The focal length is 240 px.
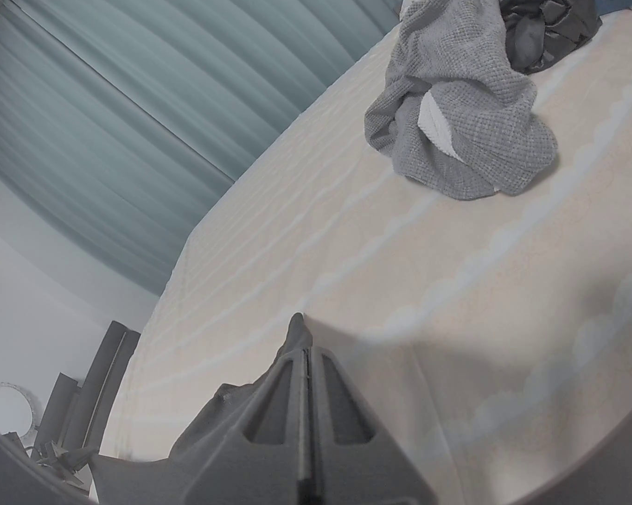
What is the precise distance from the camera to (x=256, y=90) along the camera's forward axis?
1030 millimetres

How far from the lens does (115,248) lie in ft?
5.511

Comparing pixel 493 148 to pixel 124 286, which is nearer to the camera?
pixel 493 148

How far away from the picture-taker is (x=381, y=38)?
90.8 centimetres

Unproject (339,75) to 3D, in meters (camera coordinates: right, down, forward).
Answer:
(0.131, -0.884, 1.019)

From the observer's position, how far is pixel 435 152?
0.608 ft

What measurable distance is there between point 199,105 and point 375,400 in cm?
140.7

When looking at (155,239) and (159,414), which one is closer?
(159,414)

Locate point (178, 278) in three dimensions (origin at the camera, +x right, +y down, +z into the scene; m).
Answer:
(-0.519, 0.108, 0.836)

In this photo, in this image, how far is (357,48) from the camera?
93.8 cm

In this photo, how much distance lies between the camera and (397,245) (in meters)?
0.198

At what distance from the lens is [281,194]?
48.7 centimetres

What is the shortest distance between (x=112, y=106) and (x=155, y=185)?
1.835 ft

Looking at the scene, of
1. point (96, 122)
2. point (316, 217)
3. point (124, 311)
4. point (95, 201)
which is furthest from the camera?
point (124, 311)

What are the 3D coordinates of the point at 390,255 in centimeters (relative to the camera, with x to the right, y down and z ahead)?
(6.2, 0.3, 19.8)

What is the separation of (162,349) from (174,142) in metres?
1.170

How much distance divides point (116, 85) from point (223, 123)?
2.258ft

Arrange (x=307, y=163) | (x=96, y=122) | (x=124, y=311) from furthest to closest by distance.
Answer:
1. (x=124, y=311)
2. (x=96, y=122)
3. (x=307, y=163)

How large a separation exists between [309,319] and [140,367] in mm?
679

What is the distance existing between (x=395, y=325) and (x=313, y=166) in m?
0.361

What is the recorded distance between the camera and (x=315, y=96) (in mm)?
1078

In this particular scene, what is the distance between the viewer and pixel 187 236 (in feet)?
5.415

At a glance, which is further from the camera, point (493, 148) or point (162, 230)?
point (162, 230)
